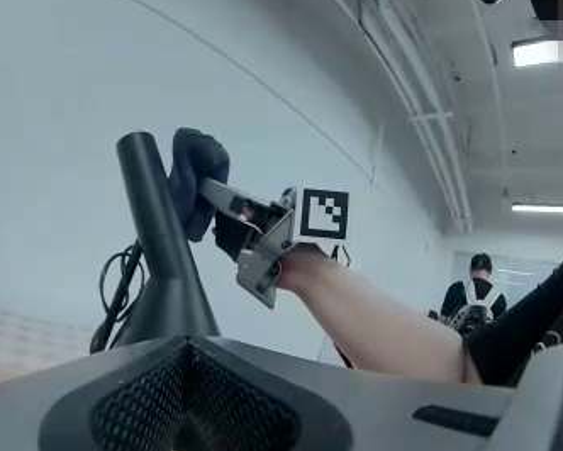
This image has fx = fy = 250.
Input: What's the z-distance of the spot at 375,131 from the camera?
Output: Roughly 248cm.
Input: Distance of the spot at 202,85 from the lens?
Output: Around 108cm.
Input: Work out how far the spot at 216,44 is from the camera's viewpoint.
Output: Maybe 112cm.
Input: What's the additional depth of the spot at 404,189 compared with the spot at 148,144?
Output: That's about 285cm.
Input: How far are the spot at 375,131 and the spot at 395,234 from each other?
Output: It's about 112cm.
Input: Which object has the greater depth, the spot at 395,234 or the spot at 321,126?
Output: It would be the spot at 395,234.
